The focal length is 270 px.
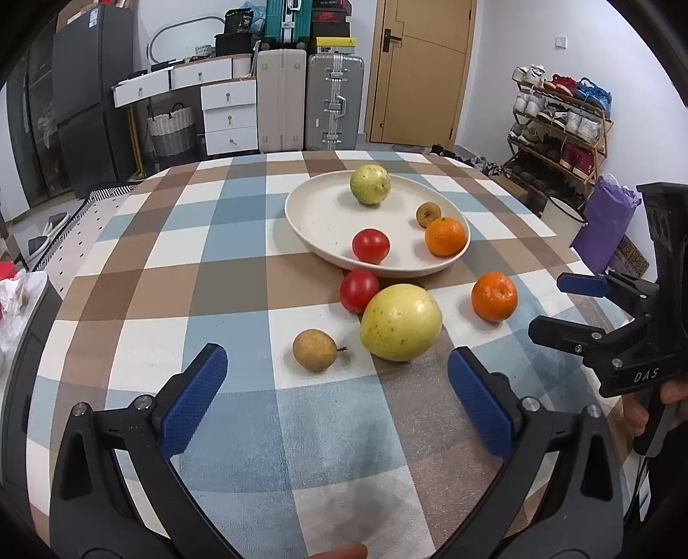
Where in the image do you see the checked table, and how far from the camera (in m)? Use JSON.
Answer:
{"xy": [215, 267], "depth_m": 0.261}

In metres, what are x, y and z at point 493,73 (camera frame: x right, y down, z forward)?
(1.633, -2.039, 1.801)

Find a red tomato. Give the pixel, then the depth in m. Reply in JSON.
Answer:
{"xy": [359, 290], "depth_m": 0.216}

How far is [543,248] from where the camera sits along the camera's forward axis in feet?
1.14

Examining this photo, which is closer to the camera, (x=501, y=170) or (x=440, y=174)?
(x=440, y=174)

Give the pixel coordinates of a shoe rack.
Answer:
[555,125]

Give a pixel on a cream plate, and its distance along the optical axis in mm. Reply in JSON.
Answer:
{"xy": [310, 215], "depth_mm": 335}

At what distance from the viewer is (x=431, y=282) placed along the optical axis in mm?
267

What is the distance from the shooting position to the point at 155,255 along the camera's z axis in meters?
0.27

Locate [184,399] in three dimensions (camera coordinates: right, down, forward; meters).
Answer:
(-0.049, 0.042, 0.068)

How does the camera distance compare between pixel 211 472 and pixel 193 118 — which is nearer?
pixel 211 472

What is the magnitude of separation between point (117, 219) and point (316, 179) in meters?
0.34

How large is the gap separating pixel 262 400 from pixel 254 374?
0.02 metres

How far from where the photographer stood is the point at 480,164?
6.648ft

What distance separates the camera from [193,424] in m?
0.07

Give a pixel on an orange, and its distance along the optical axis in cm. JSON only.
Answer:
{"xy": [493, 296], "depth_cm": 21.3}

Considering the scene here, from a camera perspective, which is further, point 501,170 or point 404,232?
point 501,170

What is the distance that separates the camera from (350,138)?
6.574ft

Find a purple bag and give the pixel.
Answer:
(606, 219)

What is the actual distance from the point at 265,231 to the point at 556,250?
482 millimetres

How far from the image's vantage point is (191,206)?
0.35m

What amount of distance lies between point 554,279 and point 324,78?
2037 mm

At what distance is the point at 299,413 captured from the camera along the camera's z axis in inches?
6.34
